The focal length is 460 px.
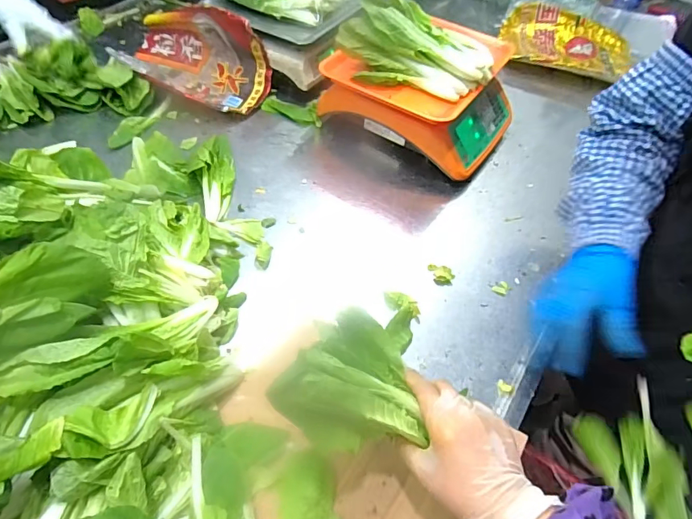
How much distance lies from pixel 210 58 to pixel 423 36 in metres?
0.419

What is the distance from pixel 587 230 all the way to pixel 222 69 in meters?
0.682

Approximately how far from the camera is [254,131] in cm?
79.6

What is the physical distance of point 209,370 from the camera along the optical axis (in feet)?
1.488

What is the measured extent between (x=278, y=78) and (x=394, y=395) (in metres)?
0.679

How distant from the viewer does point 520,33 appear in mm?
1091

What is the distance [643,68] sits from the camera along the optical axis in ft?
1.872

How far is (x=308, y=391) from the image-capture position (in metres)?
0.335

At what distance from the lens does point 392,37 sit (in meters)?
0.670

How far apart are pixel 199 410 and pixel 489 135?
62.6cm

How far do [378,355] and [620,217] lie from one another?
322 mm

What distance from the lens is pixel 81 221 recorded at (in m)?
0.486

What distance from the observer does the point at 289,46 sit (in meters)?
0.799

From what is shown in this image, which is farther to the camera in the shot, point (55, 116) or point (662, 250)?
point (55, 116)

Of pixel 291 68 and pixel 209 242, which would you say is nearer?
pixel 209 242

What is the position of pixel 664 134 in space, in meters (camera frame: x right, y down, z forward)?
(0.369, -0.146, 0.565)

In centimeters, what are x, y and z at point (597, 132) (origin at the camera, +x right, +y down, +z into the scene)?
(31.1, -15.8, 59.8)

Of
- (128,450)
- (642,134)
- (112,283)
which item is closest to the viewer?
(128,450)

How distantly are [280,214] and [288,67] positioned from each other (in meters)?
0.308

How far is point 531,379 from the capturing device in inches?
20.99

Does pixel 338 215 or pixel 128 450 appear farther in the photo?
pixel 338 215

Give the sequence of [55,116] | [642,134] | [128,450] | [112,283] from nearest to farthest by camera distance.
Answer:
[128,450] < [112,283] < [642,134] < [55,116]

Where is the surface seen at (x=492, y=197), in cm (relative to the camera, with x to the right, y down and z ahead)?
(23.0, -9.9, 74.7)
